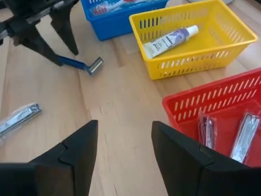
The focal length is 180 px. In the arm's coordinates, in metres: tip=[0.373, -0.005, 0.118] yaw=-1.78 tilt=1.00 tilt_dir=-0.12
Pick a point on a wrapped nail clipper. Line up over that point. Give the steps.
Wrapped nail clipper: at (16, 120)
Spot straight below the gripper: (136, 177)
Error right in the image ≈ -0.169 m
Error up in the image ≈ 0.081 m
Image right, in the arm's axes = (cos(yaw), sin(yaw)) = (cos(-1.78), sin(-1.78)) = (-0.208, -0.978)
Image up, in the arm's axes = (-sin(yaw), cos(yaw)) = (0.978, -0.208)
Move = error right * image right + error up * image up = -0.169 * (-0.208, -0.978) + 0.081 * (0.978, -0.208) = (0.114, 0.148) m
Target = tip + move = (0.373, -0.005) + (0.114, 0.148) = (0.487, 0.143) m
Length of the move = sqrt(0.114^2 + 0.148^2) = 0.187 m
Lined up before moving (within 0.02 m)? 0.187 >= 0.02, so no
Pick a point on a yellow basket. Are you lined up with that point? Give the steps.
Yellow basket: at (197, 41)
Spot straight below the gripper: (136, 177)
Error right in the image ≈ 0.127 m
Error up in the image ≈ 0.220 m
Image right, in the arm's axes = (cos(yaw), sin(yaw)) = (cos(-1.78), sin(-1.78)) = (-0.208, -0.978)
Image up, in the arm's axes = (-sin(yaw), cos(yaw)) = (0.978, -0.208)
Move = error right * image right + error up * image up = 0.127 * (-0.208, -0.978) + 0.220 * (0.978, -0.208) = (0.189, -0.170) m
Target = tip + move = (0.373, -0.005) + (0.189, -0.170) = (0.562, -0.175) m
Length of the move = sqrt(0.189^2 + (-0.170)^2) = 0.254 m
Lined up (within 0.02 m)? 0.254 >= 0.02, so no
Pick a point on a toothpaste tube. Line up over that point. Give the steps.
Toothpaste tube: at (169, 40)
Spot straight below the gripper: (136, 177)
Error right in the image ≈ 0.075 m
Error up in the image ≈ 0.214 m
Image right, in the arm's axes = (cos(yaw), sin(yaw)) = (cos(-1.78), sin(-1.78)) = (-0.208, -0.978)
Image up, in the arm's axes = (-sin(yaw), cos(yaw)) = (0.978, -0.208)
Move = error right * image right + error up * image up = 0.075 * (-0.208, -0.978) + 0.214 * (0.978, -0.208) = (0.194, -0.118) m
Target = tip + move = (0.373, -0.005) + (0.194, -0.118) = (0.567, -0.123) m
Length of the move = sqrt(0.194^2 + (-0.118)^2) = 0.227 m
Lined up before moving (within 0.02 m)? 0.227 >= 0.02, so no
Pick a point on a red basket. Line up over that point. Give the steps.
Red basket: at (247, 100)
Spot straight below the gripper: (136, 177)
Error right in the image ≈ 0.157 m
Error up in the image ≈ 0.089 m
Image right, in the arm's axes = (cos(yaw), sin(yaw)) = (cos(-1.78), sin(-1.78)) = (-0.208, -0.978)
Image up, in the arm's axes = (-sin(yaw), cos(yaw)) = (0.978, -0.208)
Move = error right * image right + error up * image up = 0.157 * (-0.208, -0.978) + 0.089 * (0.978, -0.208) = (0.054, -0.172) m
Target = tip + move = (0.373, -0.005) + (0.054, -0.172) = (0.427, -0.177) m
Length of the move = sqrt(0.054^2 + (-0.172)^2) = 0.180 m
Lined up before moving (within 0.02 m)? 0.180 >= 0.02, so no
